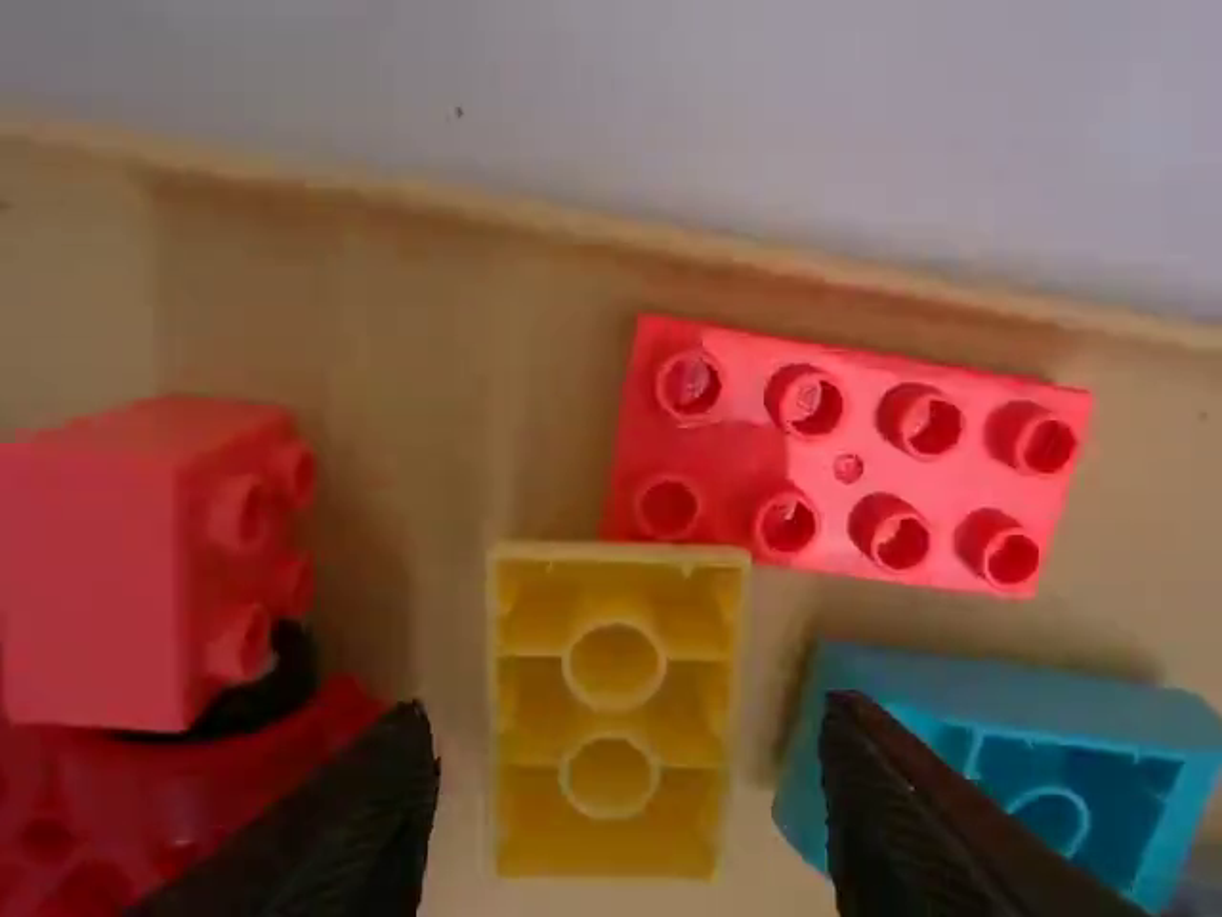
**Camera distance of the small yellow block @ x=613, y=715? Roughly is fine.**
Depth: 0.10 m.

**What's the grasp width for the small yellow block @ x=613, y=715? Roughly is fine.**
About 0.03 m, judging by the image.

**What's the distance to the teal block @ x=1012, y=753 from the camera position? Roughly is fine.**
It's 0.10 m away.

**The small yellow block @ x=613, y=715 is how far from the red eight-stud brick @ x=844, y=451? Roughly is fine.**
Close to 0.05 m.

**depth from camera for the red eight-stud brick
Roughly is fine.**
0.10 m.

